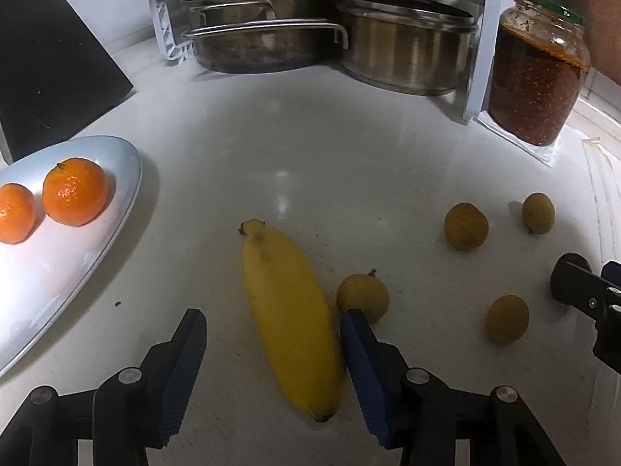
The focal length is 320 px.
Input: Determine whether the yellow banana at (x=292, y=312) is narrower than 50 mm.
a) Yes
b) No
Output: a) Yes
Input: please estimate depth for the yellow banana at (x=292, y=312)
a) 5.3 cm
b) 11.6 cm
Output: b) 11.6 cm
